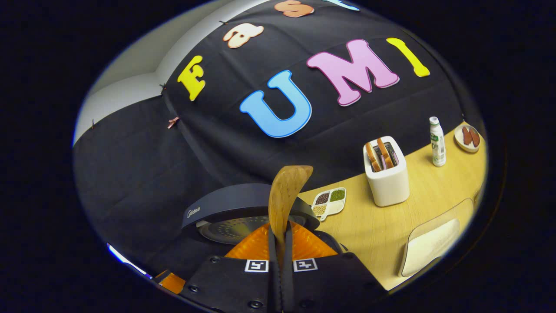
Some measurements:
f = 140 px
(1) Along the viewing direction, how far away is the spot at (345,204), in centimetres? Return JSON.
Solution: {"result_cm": 49.8}
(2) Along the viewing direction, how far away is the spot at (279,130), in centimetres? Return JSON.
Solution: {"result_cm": 66.3}
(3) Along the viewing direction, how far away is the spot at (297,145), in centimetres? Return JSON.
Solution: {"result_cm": 69.0}
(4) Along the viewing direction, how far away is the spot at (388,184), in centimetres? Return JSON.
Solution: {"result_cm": 29.5}
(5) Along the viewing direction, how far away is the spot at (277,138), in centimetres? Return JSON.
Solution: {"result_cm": 69.4}
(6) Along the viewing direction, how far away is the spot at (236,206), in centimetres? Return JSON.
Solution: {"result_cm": 14.1}
